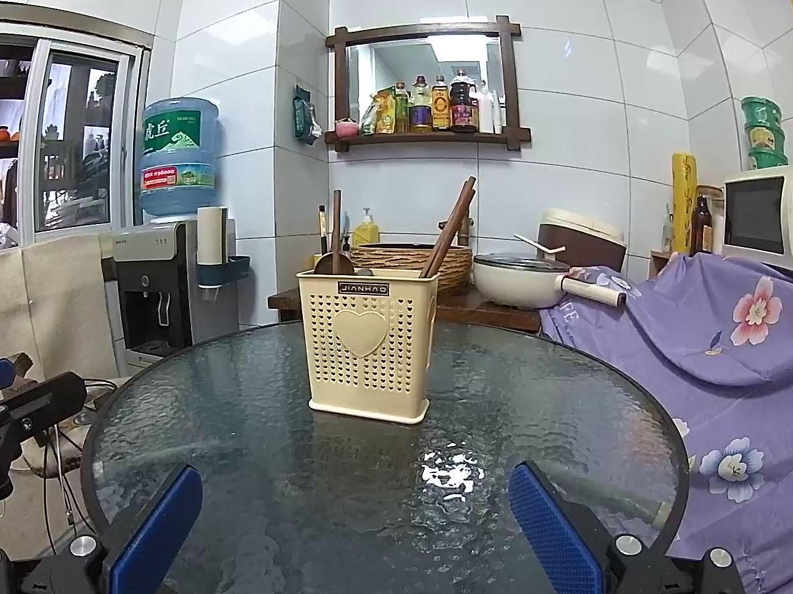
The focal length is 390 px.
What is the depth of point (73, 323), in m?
0.975
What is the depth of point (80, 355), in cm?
101.2
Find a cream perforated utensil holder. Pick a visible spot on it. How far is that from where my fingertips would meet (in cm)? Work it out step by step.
Where the fingertips would meet: at (355, 459), depth ≈ 12.9 cm
Cream perforated utensil holder: at (369, 329), depth ≈ 38.7 cm
Ahead = object depth − fingertip depth = 38.7 − 12.9 = 25.8 cm
Right of the fingertips ≈ 1.6 cm
Down from the fingertips ≈ -6.0 cm
Total distance = √(ahead² + right² + down²) = √(25.8² + 1.6² + (-6.0)²) = 26.5 cm
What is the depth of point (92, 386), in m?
0.733
